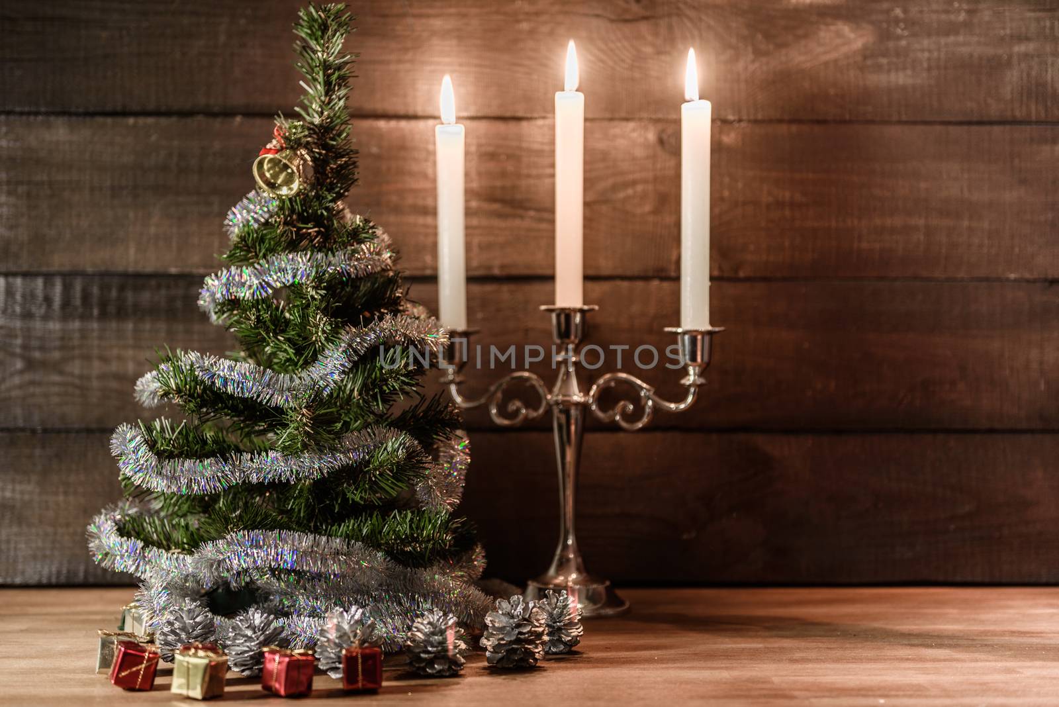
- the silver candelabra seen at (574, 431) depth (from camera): 109.8 centimetres
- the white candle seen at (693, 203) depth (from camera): 104.6 centimetres
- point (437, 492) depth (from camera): 100.4 centimetres
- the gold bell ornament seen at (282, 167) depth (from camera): 100.1 centimetres
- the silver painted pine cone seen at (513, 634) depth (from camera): 93.4 centimetres
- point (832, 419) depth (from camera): 119.7 centimetres
